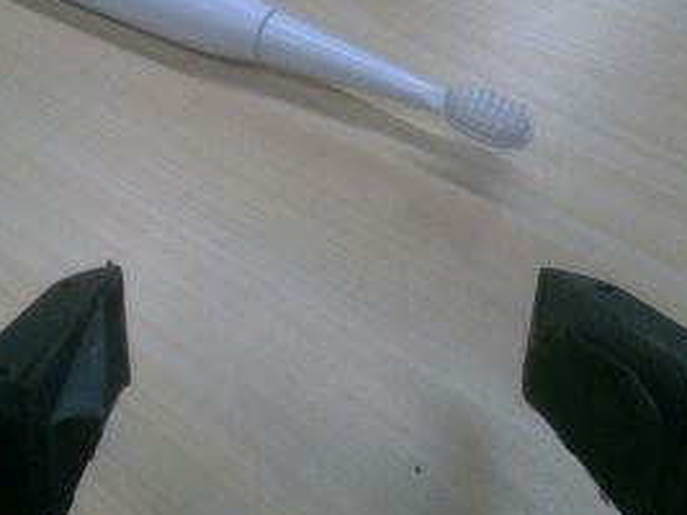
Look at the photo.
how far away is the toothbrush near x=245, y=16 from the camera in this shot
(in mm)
About 169 mm.
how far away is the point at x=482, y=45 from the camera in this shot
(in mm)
About 199 mm.
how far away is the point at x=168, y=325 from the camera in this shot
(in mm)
About 137 mm.
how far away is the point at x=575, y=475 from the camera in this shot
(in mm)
About 128 mm.
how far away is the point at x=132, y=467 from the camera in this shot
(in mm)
About 119 mm.
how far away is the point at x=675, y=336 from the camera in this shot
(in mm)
About 76 mm.
